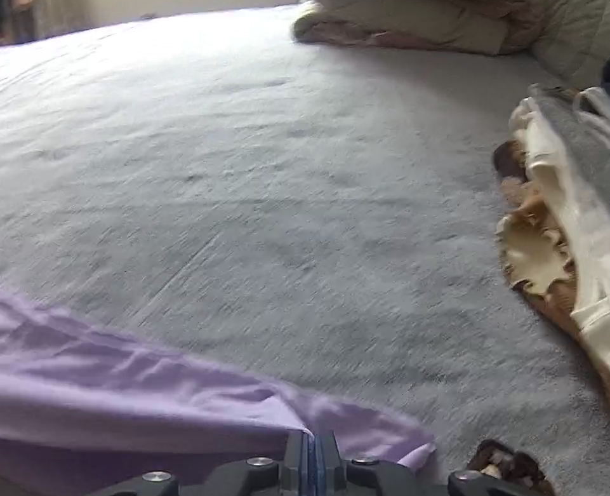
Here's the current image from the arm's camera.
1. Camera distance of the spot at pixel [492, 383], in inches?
9.7 in
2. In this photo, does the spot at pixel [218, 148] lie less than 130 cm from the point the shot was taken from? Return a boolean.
True
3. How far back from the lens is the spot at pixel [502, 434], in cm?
21.9 cm
